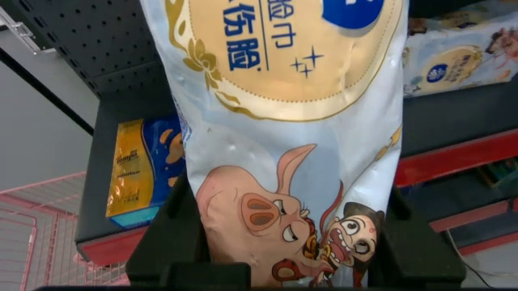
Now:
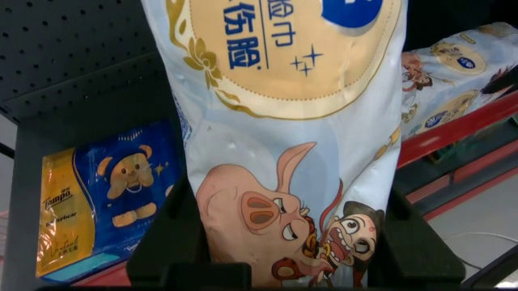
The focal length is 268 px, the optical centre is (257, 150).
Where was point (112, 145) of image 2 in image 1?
[173, 119]
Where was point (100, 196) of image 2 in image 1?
[160, 160]
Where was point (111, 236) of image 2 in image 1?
[165, 193]
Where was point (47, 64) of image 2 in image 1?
[129, 49]
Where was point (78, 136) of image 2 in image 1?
[145, 112]
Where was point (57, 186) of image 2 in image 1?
[127, 147]
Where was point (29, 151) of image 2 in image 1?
[106, 120]
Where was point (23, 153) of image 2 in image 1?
[102, 122]
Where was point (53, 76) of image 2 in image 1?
[133, 59]
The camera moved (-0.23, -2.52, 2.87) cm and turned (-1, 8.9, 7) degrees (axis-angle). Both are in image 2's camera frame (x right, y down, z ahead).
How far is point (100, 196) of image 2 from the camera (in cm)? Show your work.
Match in image 1: (160, 160)
Lens distortion: small
Corrected for the turn = (160, 160) rotated by (1, -8.9, -7) degrees = (112, 171)
Disparity in y = 171 − 196 = -25 px
Pixels from centre = 171 − 150 = 21 px
Depth = (focal length × move down − pixels from centre × move ahead) ÷ disparity = (268 × (-2.52) − 21 × 2.87) ÷ (-25) = (-675.36 − 60.27) ÷ (-25) = -735.63 ÷ (-25) = 29.4 cm
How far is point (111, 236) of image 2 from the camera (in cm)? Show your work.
Match in image 1: (165, 193)
Lens distortion: small
Corrected for the turn = (165, 193) rotated by (1, -8.9, -7) degrees = (122, 205)
Disparity in y = 205 − 236 = -31 px
Pixels from centre = 205 − 150 = 55 px
Depth = (focal length × move down − pixels from centre × move ahead) ÷ disparity = (268 × (-2.52) − 55 × 2.87) ÷ (-31) = (-675.36 − 157.85) ÷ (-31) = -833.21 ÷ (-31) = 26.9 cm
